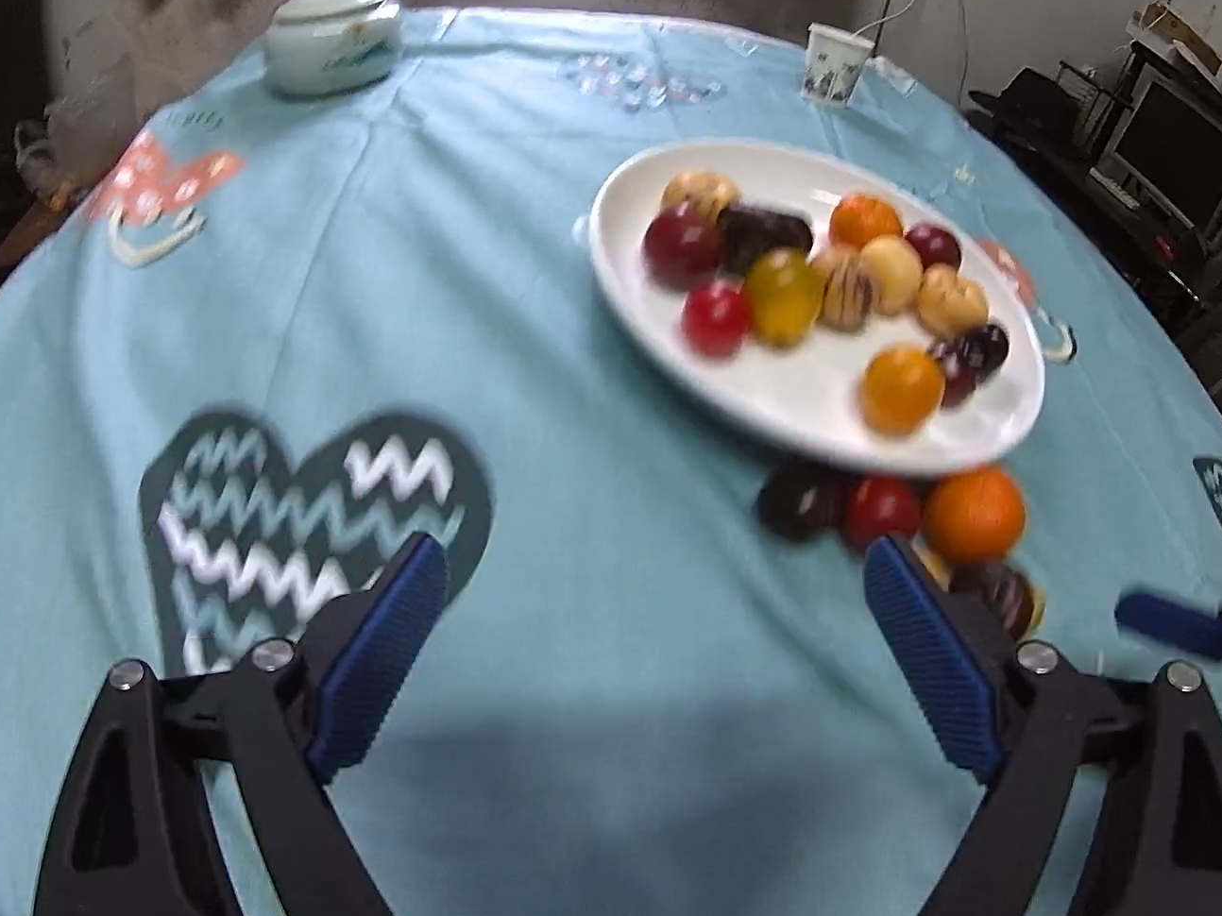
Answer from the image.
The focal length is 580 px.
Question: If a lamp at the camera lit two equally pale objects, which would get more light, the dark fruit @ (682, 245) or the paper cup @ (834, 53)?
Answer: the dark fruit

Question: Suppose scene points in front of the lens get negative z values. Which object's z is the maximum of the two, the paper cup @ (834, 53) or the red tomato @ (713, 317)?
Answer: the red tomato

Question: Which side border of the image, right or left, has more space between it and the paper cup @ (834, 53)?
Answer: left

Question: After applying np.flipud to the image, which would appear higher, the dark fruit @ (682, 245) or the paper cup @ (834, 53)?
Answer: the dark fruit

